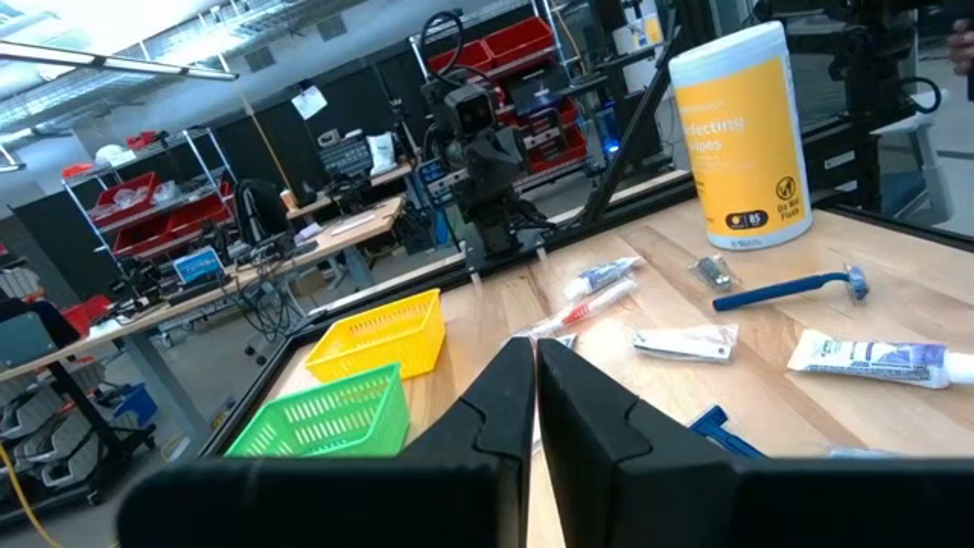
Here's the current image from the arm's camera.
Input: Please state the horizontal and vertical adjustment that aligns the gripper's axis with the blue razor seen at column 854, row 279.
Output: 0.274 m to the right / 0.076 m down
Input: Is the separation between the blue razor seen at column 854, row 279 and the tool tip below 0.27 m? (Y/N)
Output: N
